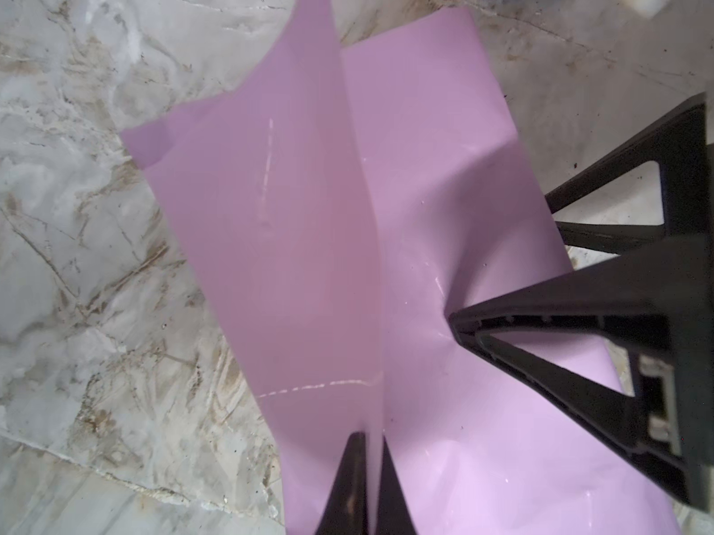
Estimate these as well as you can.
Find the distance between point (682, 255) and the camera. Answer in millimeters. 59
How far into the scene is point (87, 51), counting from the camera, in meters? 0.237
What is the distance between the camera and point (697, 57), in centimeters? 18.3
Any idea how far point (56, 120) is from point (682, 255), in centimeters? 35.6
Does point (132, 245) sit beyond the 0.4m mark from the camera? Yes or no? no
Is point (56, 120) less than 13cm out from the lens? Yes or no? no
